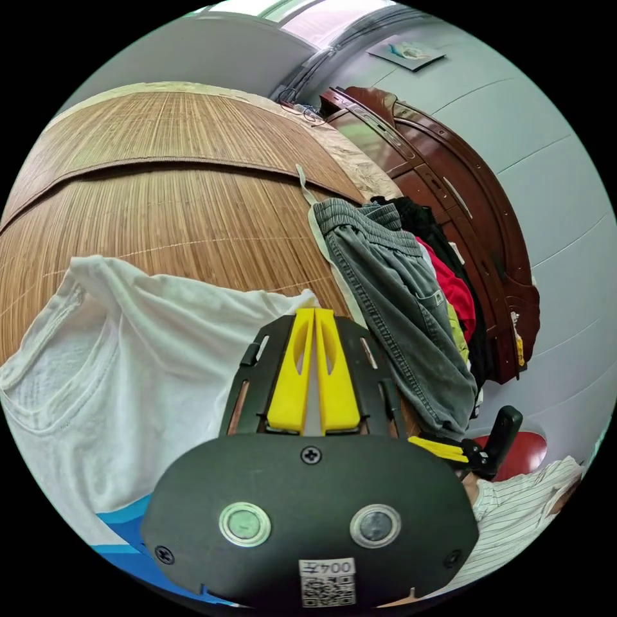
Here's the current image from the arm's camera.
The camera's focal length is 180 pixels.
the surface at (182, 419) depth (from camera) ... 140mm
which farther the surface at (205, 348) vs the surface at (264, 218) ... The surface at (264, 218)
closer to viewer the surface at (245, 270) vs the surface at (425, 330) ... The surface at (245, 270)
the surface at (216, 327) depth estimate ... 181mm
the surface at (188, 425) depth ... 141mm
